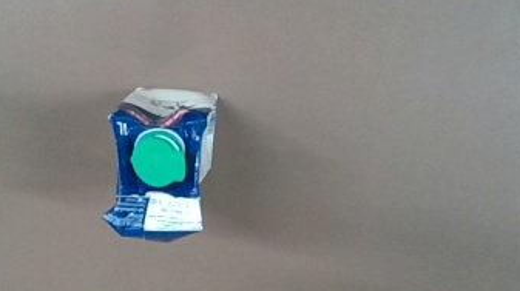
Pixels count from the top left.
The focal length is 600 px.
the green cap located at <159, 148> width, estimated: 1.2 inches.
